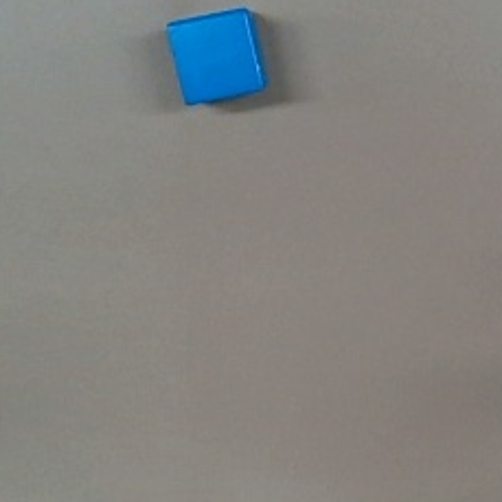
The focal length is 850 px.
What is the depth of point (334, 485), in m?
0.654
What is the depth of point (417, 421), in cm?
64.1
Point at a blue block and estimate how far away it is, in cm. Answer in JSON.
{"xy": [220, 66], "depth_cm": 51.4}
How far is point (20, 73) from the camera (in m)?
0.555
